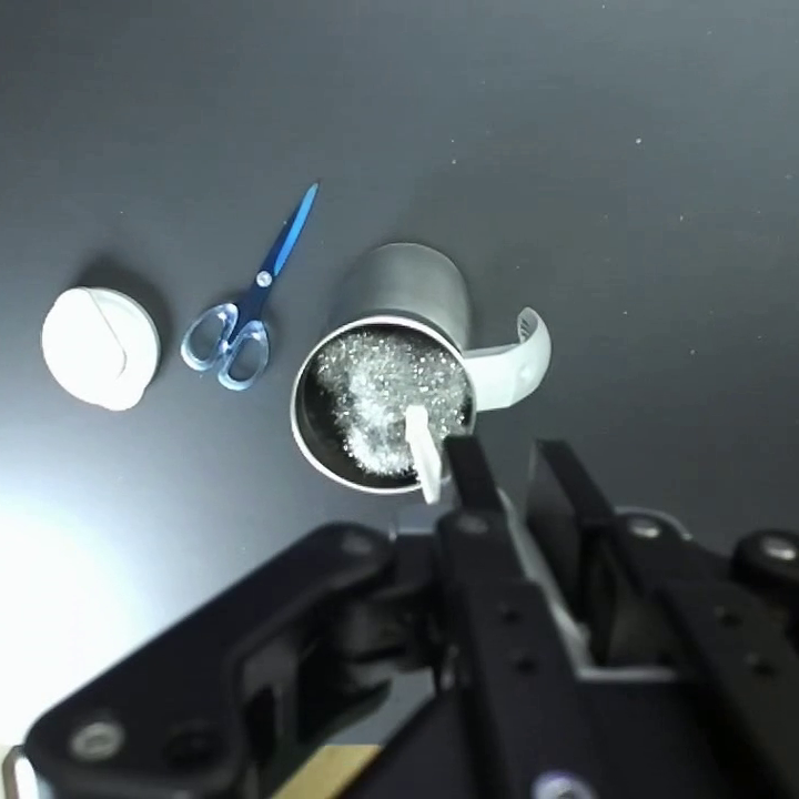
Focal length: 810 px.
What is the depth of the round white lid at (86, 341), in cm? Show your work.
Actual span ≈ 8.9 cm
Endpoints: (43, 327), (157, 365)
Span in pixels = √((157 − 43)² + (365 − 327)²) = 120 px
Depth = focal length × actual span / span in pixels = 810 × 8.9 / 120 = 60.1 cm
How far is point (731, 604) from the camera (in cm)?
10.1
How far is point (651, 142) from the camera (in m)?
0.541
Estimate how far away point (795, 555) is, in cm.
11.9
